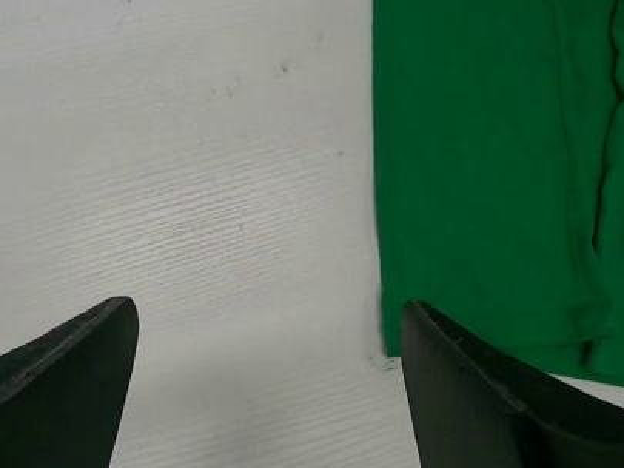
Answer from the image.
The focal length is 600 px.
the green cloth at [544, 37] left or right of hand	Right
